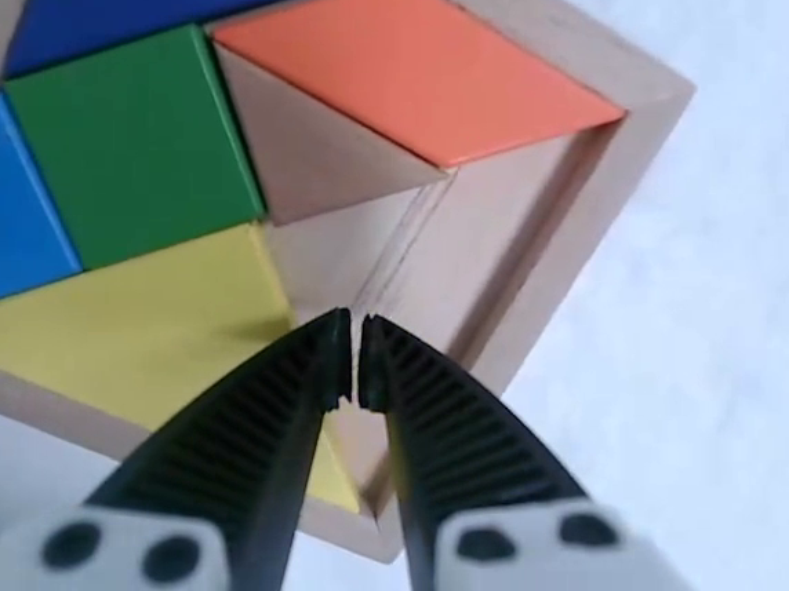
the depth at the green square seen at x=128, y=126?
=> Roughly 113 millimeters.
How far into the scene is the yellow triangle seen at x=131, y=336, counting from the camera?
=> It's roughly 126 millimeters from the lens.
For my lab report, what is the width of the green square seen at x=128, y=126?
=> Close to 36 millimeters.
What's the as-the-crow-flies distance from the yellow triangle seen at x=131, y=336 to the brown triangle seen at x=319, y=163?
=> About 52 millimeters.
